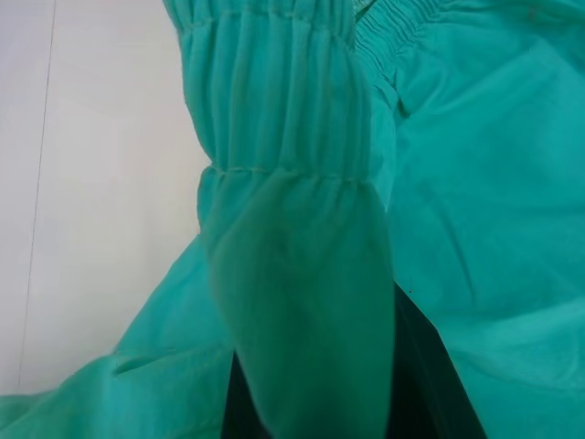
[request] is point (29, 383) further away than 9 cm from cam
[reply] yes
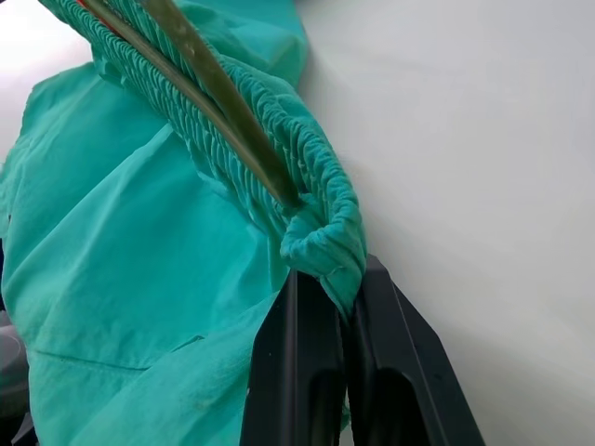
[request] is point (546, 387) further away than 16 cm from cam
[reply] no
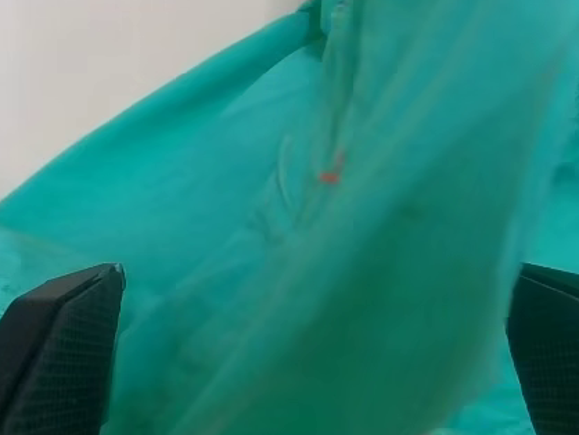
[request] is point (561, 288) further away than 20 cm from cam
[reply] no
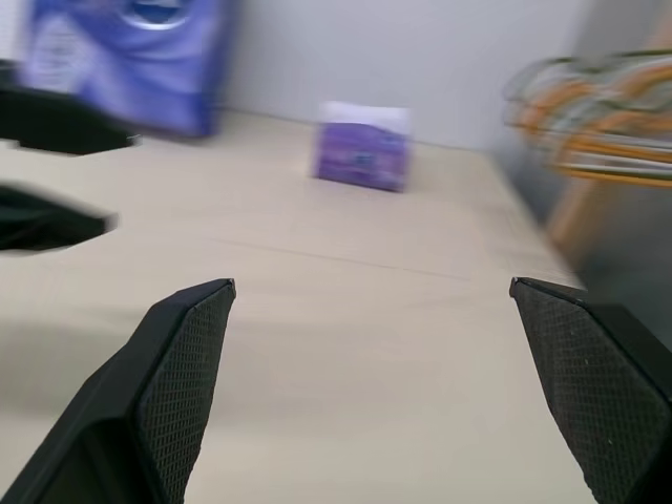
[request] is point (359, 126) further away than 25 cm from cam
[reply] yes
